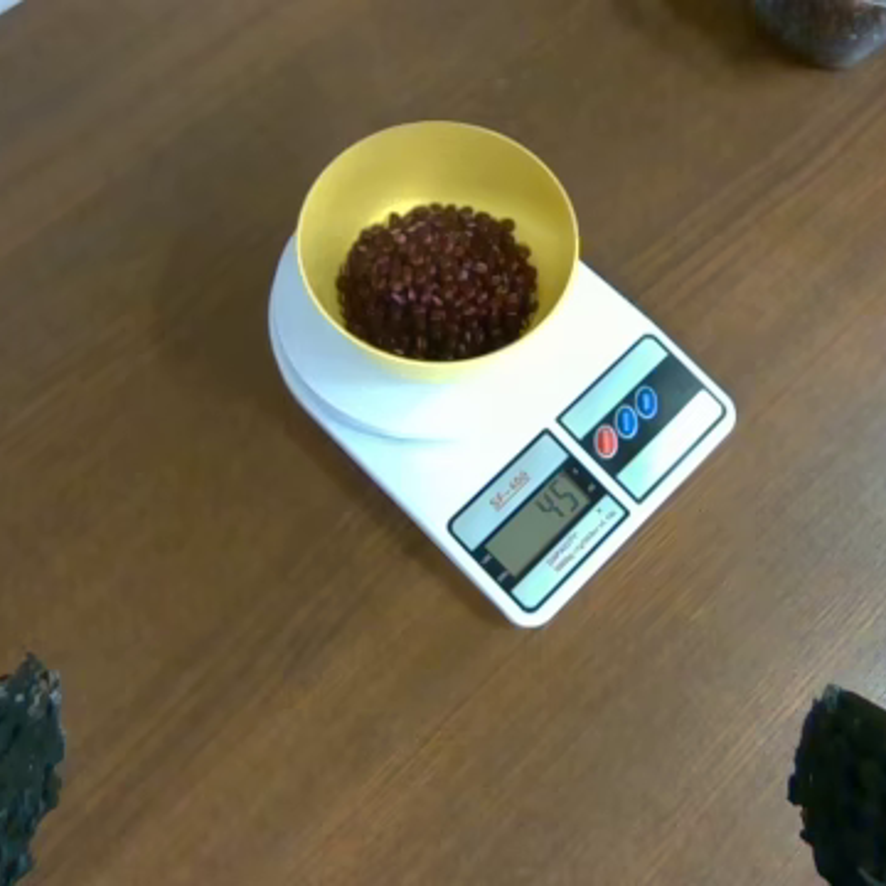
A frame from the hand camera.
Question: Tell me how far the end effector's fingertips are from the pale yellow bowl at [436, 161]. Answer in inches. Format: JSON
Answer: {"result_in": 12.7}

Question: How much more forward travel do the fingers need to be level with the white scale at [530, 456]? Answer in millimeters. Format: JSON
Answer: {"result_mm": 262}

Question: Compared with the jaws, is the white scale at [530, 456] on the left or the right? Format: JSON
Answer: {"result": "right"}

